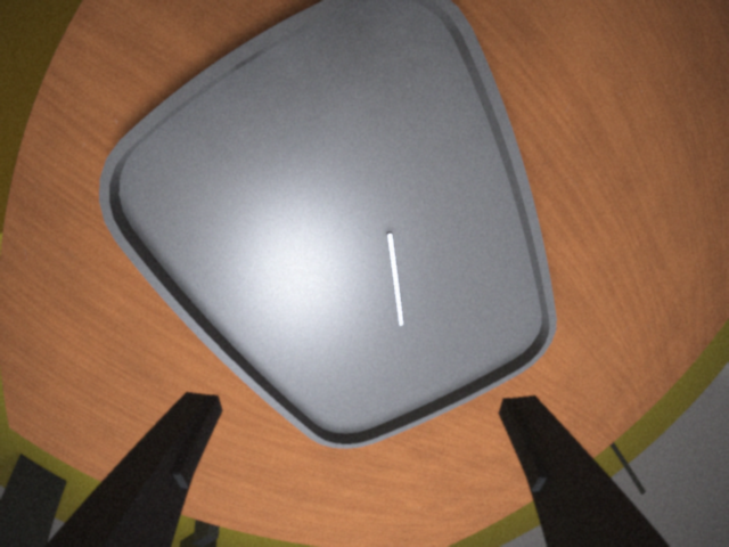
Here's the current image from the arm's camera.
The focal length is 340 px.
depth reading for the tray at 317,207 (cm):
17.9
camera depth of the point at 595,10 (cm):
13.7
range to the point at 388,279 (cm):
20.7
the point at 272,356 range from camera (cm):
22.4
